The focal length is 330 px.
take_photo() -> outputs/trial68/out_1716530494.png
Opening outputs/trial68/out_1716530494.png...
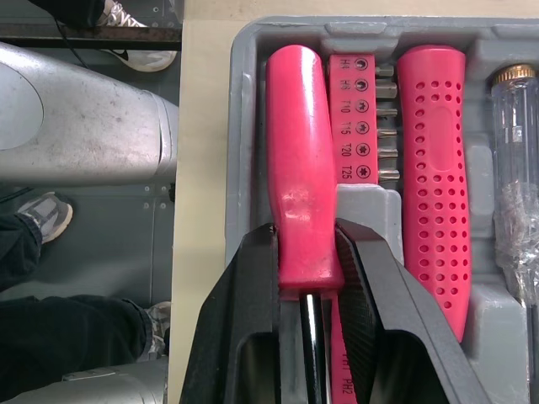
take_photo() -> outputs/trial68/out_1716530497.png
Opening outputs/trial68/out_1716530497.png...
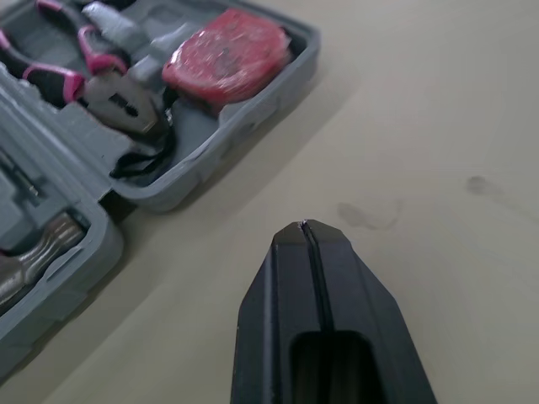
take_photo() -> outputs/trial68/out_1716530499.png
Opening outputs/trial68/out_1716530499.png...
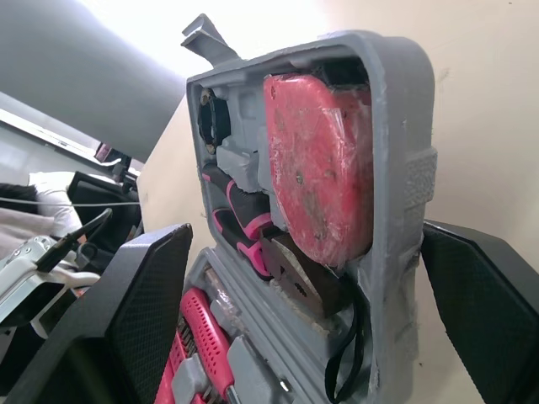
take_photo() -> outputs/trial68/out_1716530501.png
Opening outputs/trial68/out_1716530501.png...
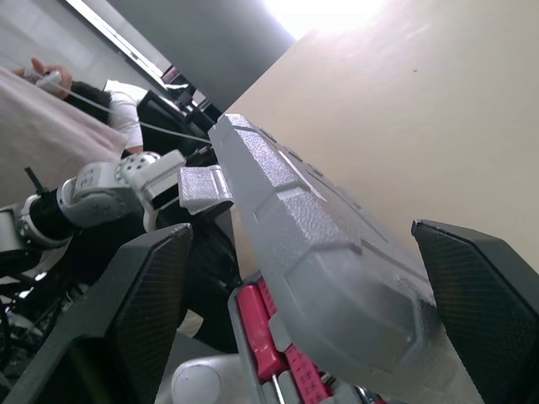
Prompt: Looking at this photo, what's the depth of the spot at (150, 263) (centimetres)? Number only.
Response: 7

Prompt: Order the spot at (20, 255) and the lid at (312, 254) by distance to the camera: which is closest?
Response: lid at (312, 254)

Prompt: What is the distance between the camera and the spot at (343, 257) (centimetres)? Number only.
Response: 8

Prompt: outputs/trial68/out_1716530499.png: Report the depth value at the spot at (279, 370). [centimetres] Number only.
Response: 16

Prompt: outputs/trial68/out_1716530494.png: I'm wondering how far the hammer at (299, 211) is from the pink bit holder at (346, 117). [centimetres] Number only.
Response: 4

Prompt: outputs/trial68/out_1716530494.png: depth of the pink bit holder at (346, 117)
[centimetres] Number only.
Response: 12

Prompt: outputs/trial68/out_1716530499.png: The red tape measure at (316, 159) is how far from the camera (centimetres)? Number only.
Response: 9

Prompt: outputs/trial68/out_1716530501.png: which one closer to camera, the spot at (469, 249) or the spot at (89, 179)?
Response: spot at (469, 249)

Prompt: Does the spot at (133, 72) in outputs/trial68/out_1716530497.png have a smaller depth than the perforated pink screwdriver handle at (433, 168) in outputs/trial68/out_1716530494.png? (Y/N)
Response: N.

